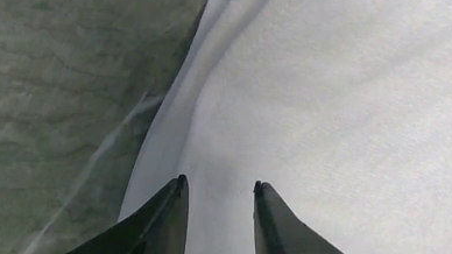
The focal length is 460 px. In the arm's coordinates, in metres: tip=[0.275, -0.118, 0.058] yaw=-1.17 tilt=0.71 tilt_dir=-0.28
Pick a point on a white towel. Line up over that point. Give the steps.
White towel: at (358, 77)
Going straight down, the gripper lands at: (181, 153)
Error right in the picture ~ 0.081 m
Error up in the picture ~ 0.024 m
Picture right, in the arm's axes = (cos(yaw), sin(yaw)) = (cos(-1.17), sin(-1.17)) = (0.390, -0.921)
Picture up, in the arm's axes = (-sin(yaw), cos(yaw)) = (0.921, 0.390)
Move = error right * picture right + error up * picture up = 0.081 * (0.390, -0.921) + 0.024 * (0.921, 0.390) = (0.054, -0.065) m
Goal = tip + move = (0.275, -0.118) + (0.054, -0.065) = (0.329, -0.183) m
Length of the move = sqrt(0.054**2 + (-0.065)**2) = 0.085 m
Already lined up (within 0.02 m)? 0.085 >= 0.02, so no
